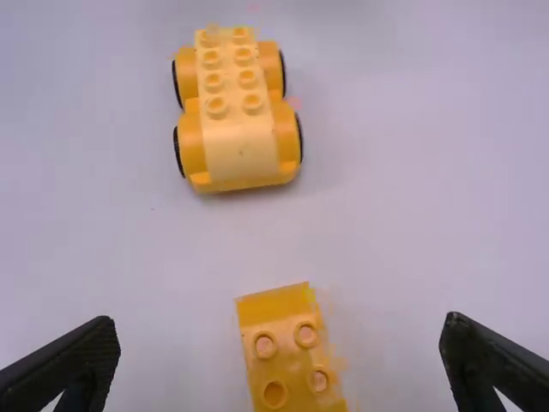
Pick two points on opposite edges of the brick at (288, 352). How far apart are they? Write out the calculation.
Physical size ~ 2.9 cm
Edges: (245, 360), (328, 346)
Apparent size = sqrt((328 - 245)**2 + (360 - 346)**2) = 84 px
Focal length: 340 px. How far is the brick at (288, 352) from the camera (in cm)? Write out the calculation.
Distance = focal length * physical size / apparent size = 340 * 2.9 / 84 = 11.7 cm
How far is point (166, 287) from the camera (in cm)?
15.2
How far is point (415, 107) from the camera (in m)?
0.204
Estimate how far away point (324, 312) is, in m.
0.148
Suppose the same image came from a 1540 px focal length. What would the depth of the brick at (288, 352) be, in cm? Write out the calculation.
Distance = focal length * physical size / apparent size = 1540 * 2.9 / 84 = 53.2 cm
